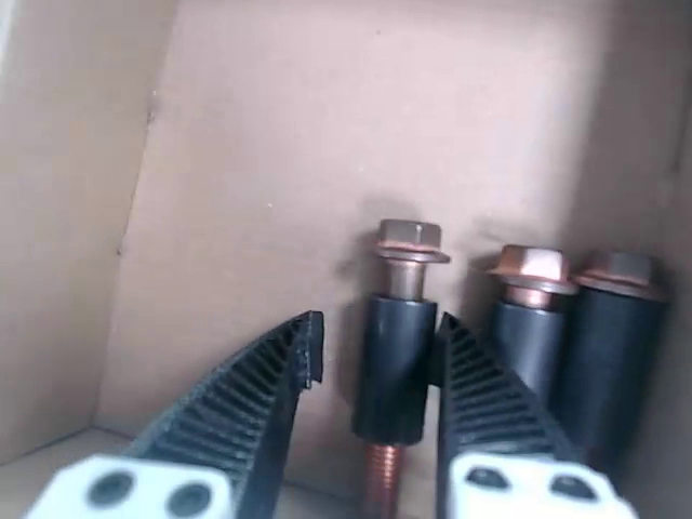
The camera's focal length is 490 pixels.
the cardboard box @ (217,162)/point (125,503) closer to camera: Point (125,503).
